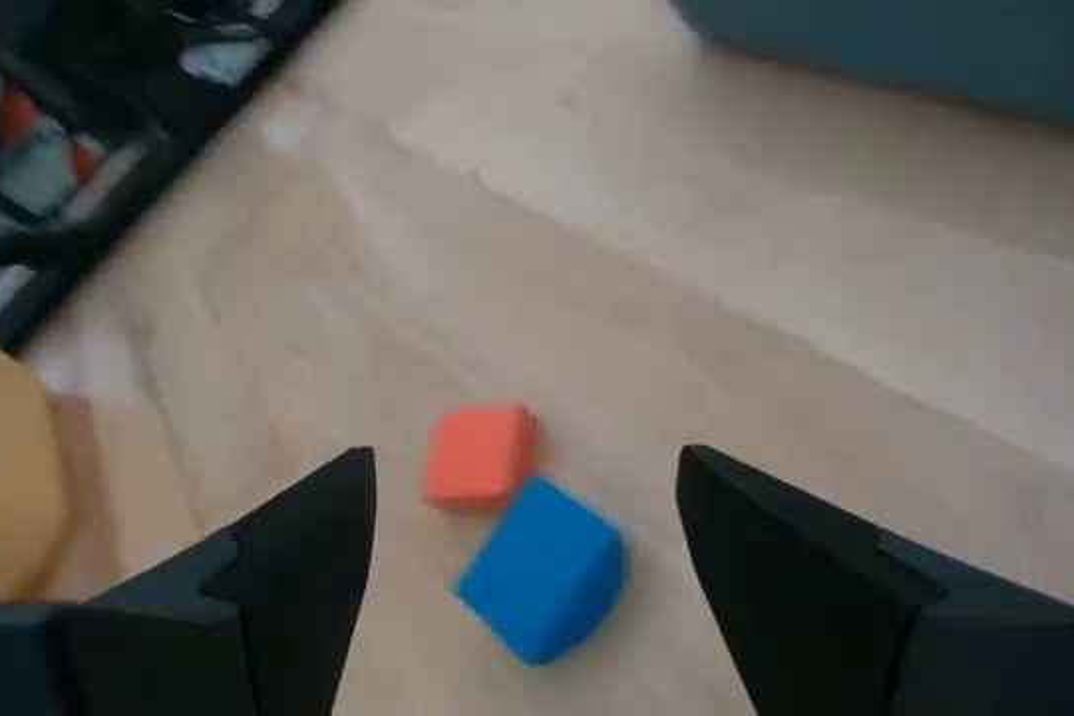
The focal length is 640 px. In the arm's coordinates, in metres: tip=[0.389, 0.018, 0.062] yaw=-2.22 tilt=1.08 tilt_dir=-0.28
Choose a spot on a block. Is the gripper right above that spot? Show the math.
Block: pixel (541, 583)
Spot straight below the gripper: (669, 578)
Offset right in the picture ≈ -0.025 m
Offset up in the picture ≈ -0.002 m
Picture right, in the arm's axes = (cos(yaw), sin(yaw)) = (cos(-2.22), sin(-2.22)) = (-0.605, -0.797)
Picture up, in the arm's axes = (-sin(yaw), cos(yaw)) = (0.797, -0.605)
Move = offset right · picture right + offset up · picture up = -0.025 · (-0.605, -0.797) + (-0.002) · (0.797, -0.605) = (0.014, 0.021) m
Target = tip + move = (0.389, 0.018) + (0.014, 0.021) = (0.403, 0.039) m
Distance to move = √(0.014² + 0.021²) = 0.025 m
Lined up (within 0.02 m)? 0.025 ≥ 0.02, so no
